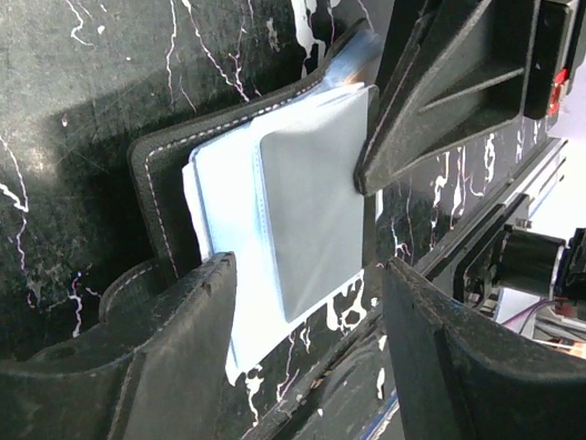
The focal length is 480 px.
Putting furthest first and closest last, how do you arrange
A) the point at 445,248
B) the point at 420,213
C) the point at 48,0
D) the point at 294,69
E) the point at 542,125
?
the point at 542,125
the point at 445,248
the point at 420,213
the point at 294,69
the point at 48,0

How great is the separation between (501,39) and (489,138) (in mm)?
264

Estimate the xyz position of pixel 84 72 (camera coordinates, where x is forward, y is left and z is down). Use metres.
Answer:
(0.140, 0.060, -0.043)

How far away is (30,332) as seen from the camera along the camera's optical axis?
14.4 cm

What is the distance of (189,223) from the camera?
147mm

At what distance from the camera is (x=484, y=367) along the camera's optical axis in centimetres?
6.3

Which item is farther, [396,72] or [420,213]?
[420,213]

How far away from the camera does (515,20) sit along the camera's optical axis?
0.569 ft

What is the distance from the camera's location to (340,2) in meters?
0.223

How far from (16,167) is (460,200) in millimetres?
343

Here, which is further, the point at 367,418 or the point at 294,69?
the point at 367,418

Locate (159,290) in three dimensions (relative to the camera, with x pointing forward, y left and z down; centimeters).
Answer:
(16.1, 4.4, 2.3)

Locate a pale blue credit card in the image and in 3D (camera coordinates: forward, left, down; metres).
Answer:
(223,229), at (0.148, 0.021, 0.003)

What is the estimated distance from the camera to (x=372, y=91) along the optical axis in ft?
0.552

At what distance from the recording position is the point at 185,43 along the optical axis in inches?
6.45

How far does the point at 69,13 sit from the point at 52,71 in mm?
17

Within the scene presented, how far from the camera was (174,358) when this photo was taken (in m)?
0.087

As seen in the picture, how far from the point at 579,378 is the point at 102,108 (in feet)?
0.465
